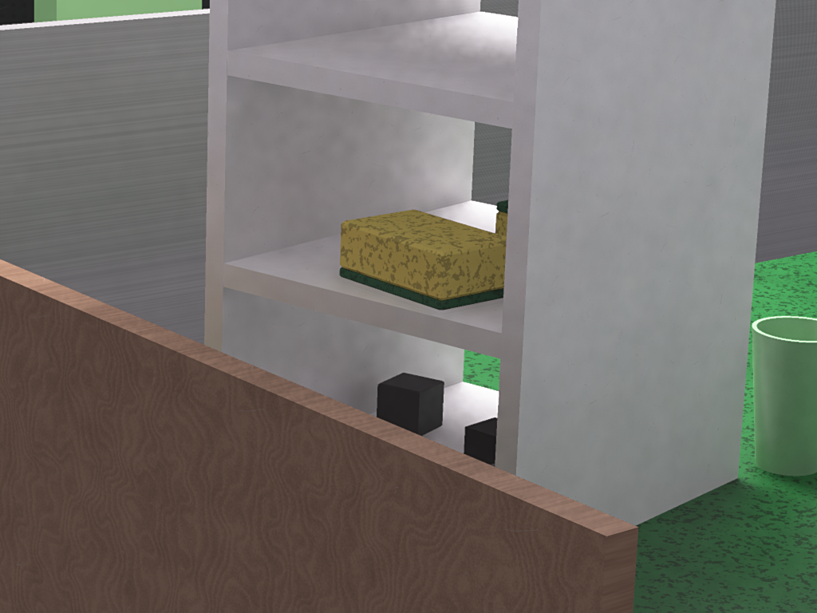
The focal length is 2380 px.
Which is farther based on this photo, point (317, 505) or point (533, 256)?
point (533, 256)

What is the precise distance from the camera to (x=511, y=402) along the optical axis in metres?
1.43

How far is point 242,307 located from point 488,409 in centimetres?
24.1

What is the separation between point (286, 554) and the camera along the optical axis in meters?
1.25

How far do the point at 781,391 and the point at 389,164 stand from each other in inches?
12.39

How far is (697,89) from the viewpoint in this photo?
1.51m

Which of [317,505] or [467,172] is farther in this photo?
[467,172]

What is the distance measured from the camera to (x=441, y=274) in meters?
1.46

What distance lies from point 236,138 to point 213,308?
115 millimetres

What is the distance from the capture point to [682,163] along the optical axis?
151.5 centimetres

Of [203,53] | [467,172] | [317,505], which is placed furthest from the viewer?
[203,53]

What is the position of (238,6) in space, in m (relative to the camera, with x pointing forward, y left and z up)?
(1.517, 0.108, 0.191)

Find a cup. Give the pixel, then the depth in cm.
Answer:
(785,394), 164.5 cm

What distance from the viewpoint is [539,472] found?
1454mm

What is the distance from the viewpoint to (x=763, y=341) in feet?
5.39

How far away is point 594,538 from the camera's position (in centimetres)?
106.4

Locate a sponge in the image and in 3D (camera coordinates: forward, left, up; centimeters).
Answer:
[424, 259], at (146.7, -1.0, 2.9)

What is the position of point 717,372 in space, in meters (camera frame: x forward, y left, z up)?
(1.605, -0.208, -0.044)

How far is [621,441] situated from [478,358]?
1.302 ft
